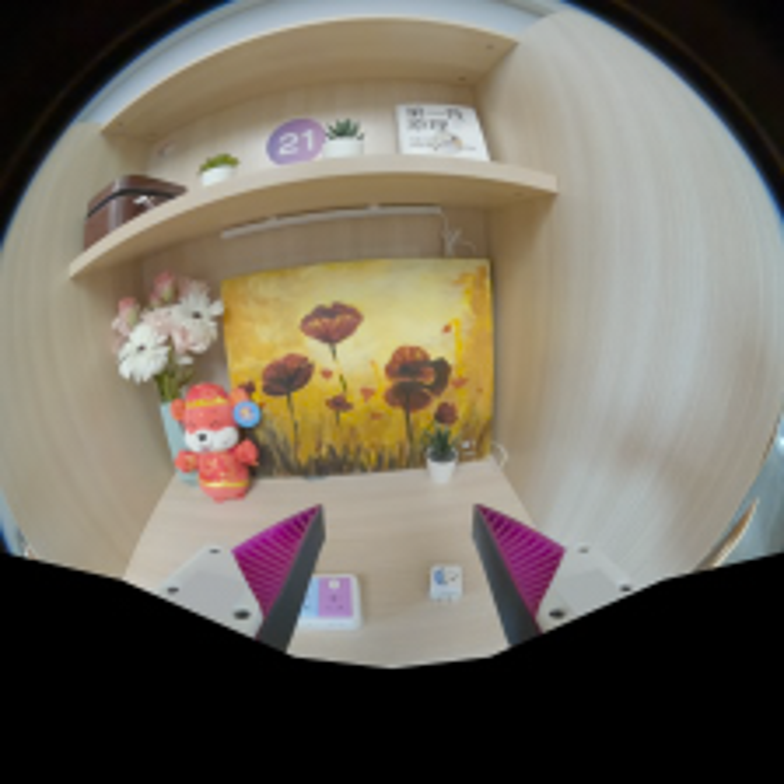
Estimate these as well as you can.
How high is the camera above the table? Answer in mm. 401
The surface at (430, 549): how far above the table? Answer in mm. 0
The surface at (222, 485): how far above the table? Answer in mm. 53
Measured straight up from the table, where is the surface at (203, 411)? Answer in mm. 187
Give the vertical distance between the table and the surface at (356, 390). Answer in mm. 174
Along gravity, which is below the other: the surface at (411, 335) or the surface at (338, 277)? surface at (411, 335)
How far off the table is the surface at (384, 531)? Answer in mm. 0
